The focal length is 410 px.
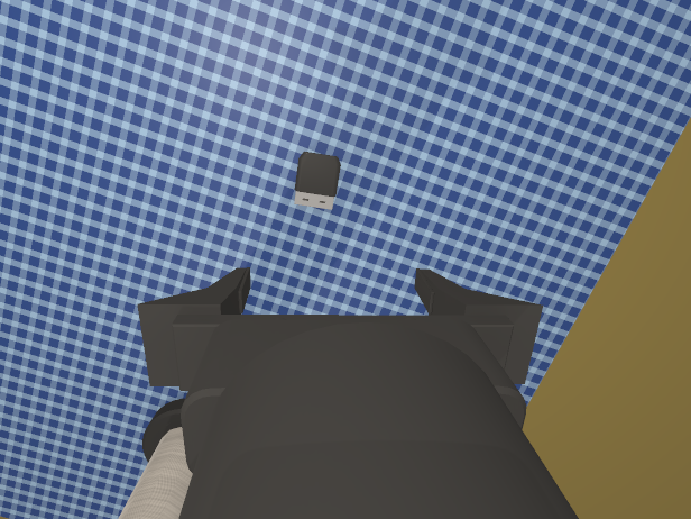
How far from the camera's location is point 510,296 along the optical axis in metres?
0.39

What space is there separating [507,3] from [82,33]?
1.080ft

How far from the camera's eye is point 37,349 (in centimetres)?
38.1

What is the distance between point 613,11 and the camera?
322 mm

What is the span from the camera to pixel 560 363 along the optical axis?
4.730 feet

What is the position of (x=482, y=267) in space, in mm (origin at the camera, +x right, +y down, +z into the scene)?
(124, 7, 377)

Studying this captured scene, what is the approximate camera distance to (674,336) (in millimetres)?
1430

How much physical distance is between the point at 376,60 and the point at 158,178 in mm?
204

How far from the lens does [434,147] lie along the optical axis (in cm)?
34.4

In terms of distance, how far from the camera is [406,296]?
381mm

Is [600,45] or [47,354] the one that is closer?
[600,45]

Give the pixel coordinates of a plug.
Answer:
(316, 180)

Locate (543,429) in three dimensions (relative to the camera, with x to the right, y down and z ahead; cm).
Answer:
(70.9, 60.8, 151.7)

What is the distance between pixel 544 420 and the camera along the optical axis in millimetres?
1506

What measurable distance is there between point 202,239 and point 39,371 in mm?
214

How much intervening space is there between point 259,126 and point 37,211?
20.9 centimetres

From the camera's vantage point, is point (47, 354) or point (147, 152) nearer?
point (147, 152)
